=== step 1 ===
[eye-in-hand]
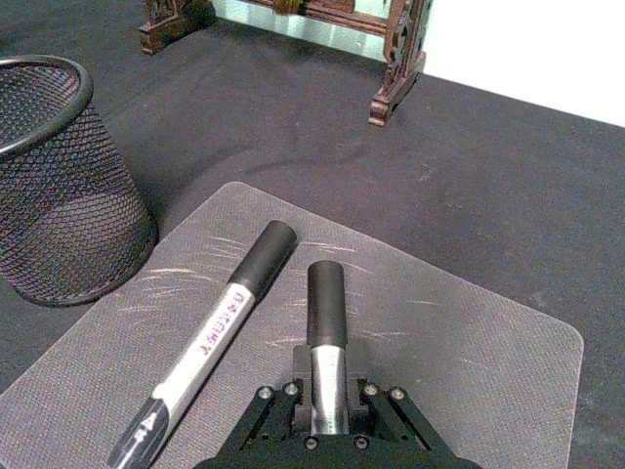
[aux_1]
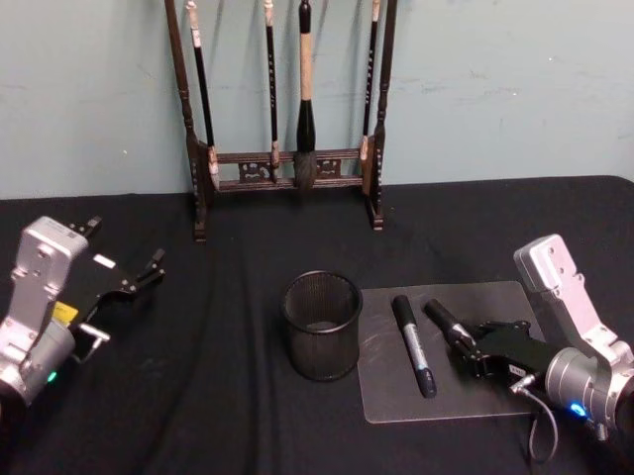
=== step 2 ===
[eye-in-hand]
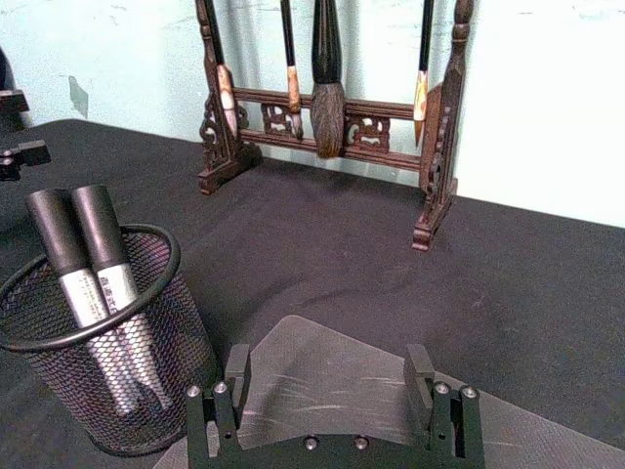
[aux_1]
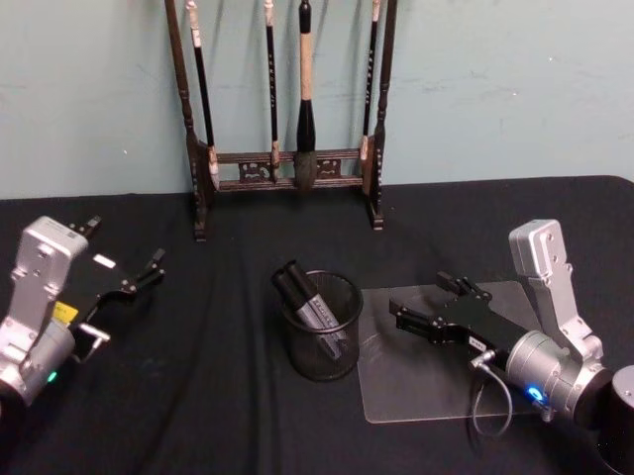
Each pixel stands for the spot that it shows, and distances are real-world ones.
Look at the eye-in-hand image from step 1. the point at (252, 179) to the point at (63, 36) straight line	0.323 meters
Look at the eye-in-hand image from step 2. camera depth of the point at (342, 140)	0.352 meters
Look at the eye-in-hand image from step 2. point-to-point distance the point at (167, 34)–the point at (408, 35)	0.334 meters
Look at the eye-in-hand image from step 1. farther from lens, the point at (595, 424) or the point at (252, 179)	the point at (252, 179)
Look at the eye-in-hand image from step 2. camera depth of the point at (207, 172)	0.438 meters
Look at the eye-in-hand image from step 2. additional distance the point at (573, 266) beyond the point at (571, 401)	0.084 meters
